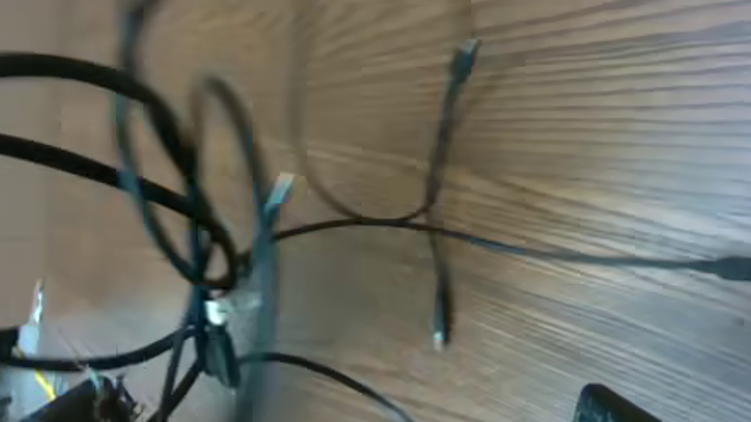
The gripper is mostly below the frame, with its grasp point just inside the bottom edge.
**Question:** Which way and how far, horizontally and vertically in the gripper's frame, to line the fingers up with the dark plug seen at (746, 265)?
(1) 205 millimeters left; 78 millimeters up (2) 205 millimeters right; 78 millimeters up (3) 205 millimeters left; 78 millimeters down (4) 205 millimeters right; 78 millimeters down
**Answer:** 4

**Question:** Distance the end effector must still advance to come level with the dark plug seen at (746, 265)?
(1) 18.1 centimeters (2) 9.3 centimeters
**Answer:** 1

